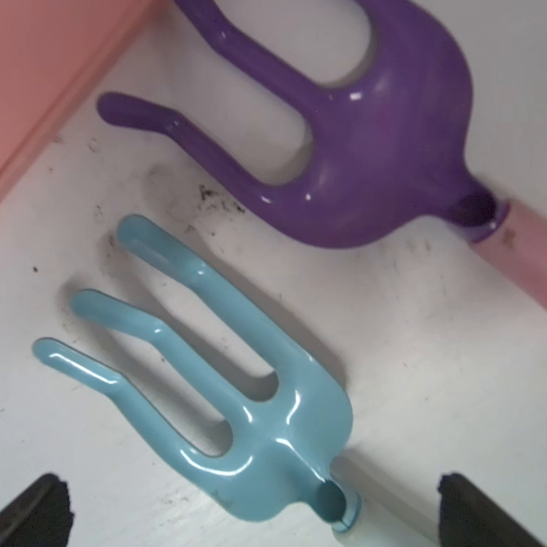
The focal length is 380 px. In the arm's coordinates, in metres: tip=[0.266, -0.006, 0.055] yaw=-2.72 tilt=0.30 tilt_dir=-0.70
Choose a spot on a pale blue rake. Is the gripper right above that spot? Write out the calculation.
Pale blue rake: pixel (267, 427)
Spot straight below the gripper: (265, 402)
Gap right in the picture ≈ 0.000 m
Gap up in the picture ≈ -0.009 m
Picture right, in the arm's axes = (cos(yaw), sin(yaw)) = (cos(-2.72), sin(-2.72)) = (-0.912, -0.409)
Picture up, in the arm's axes = (-sin(yaw), cos(yaw)) = (0.409, -0.912)
Move = gap right × picture right + gap up × picture up = 0.000 × (-0.912, -0.409) + (-0.009) × (0.409, -0.912) = (-0.004, 0.008) m
New position = tip + move = (0.266, -0.006) + (-0.004, 0.008) = (0.262, 0.002) m
Distance to move = √((-0.004)² + 0.008²) = 0.009 m
Lined up (within 0.02 m)? 0.009 < 0.02, so yes
